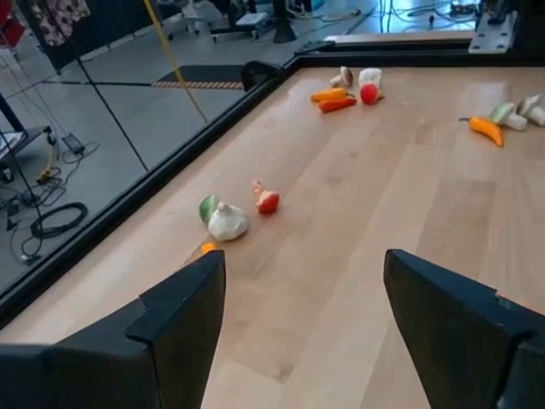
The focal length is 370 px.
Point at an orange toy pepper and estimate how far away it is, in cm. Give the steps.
Pixel: (484, 125)
Opposite edges: (468, 117), (503, 139)
Span in the image = √((503 − 468)² + (139 − 117)²) = 41 px
Real span ≈ 4.7 cm
Distance = focal length × real span / span in the image = 370 × 4.7 / 41 = 42.4 cm
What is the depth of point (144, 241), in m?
0.380
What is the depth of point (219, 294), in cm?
9.8
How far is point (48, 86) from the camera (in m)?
4.181
